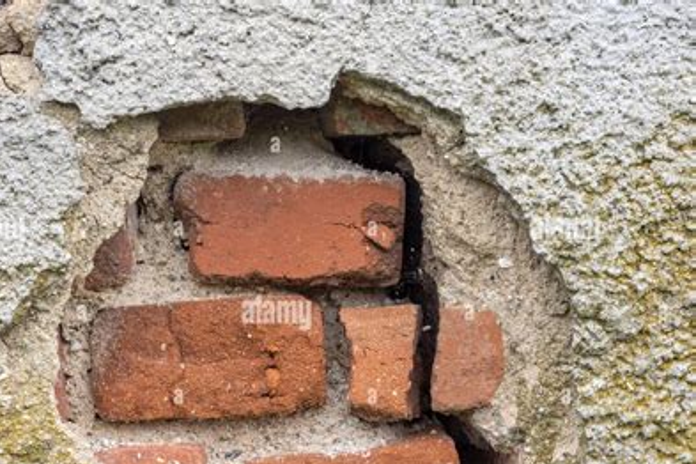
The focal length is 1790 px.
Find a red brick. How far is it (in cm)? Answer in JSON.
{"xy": [208, 360], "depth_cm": 164.6}
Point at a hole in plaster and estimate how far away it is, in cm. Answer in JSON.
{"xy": [307, 424], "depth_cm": 167.7}
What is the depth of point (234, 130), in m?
1.62
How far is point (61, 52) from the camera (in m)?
1.55
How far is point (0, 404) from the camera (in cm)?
157.8
